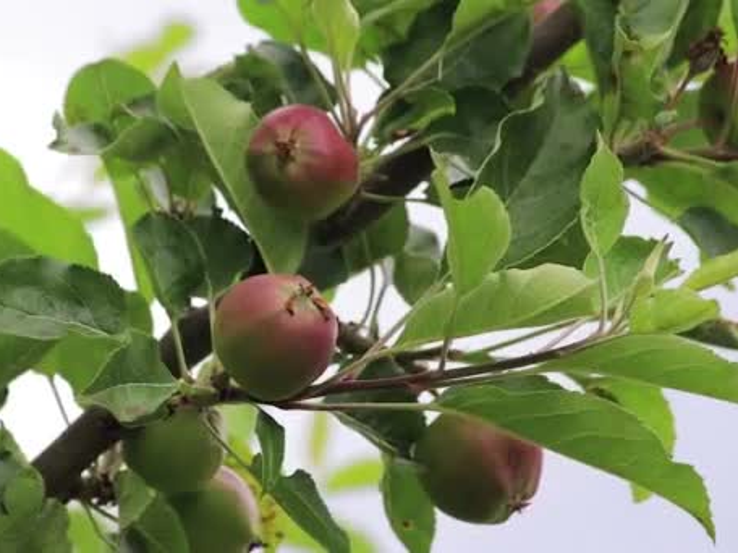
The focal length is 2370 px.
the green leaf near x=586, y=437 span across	40 mm
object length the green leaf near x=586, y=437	74 mm
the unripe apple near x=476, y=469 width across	39 mm
